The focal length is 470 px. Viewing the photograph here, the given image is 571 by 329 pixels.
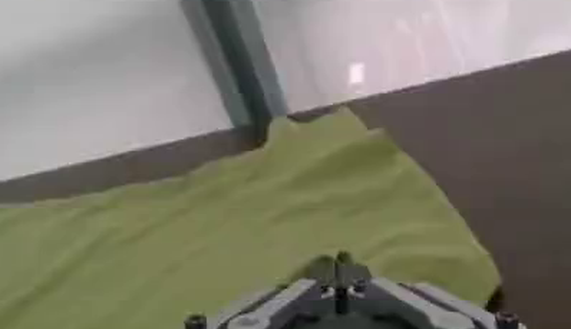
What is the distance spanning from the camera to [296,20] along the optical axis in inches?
26.52

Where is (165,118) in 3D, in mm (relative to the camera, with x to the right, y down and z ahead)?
(-195, -75, 780)

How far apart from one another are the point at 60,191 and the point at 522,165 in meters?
0.527

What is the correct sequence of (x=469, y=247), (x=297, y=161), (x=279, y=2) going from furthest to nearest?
(x=279, y=2) → (x=297, y=161) → (x=469, y=247)

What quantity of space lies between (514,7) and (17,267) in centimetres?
66.0

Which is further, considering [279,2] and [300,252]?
[279,2]

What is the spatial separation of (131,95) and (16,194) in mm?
228

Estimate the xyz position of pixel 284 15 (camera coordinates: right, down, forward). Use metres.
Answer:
(0.000, -0.214, 0.671)

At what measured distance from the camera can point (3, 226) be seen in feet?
1.791

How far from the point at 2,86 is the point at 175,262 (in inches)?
23.20

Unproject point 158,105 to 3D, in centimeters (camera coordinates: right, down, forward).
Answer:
(-20.5, -9.5, 77.1)

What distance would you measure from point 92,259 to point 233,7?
41.4 centimetres

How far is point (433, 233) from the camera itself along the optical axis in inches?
12.74

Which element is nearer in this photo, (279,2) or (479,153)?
(479,153)

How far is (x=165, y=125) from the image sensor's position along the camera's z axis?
0.786 meters

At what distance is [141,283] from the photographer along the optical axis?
382 millimetres

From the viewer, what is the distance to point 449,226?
329 mm

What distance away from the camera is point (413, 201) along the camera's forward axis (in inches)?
14.41

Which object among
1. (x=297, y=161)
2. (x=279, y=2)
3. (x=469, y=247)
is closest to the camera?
(x=469, y=247)

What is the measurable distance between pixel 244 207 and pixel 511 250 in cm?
23.0

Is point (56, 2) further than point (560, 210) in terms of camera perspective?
Yes

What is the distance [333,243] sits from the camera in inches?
13.84

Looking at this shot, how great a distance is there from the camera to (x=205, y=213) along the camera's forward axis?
1.459ft
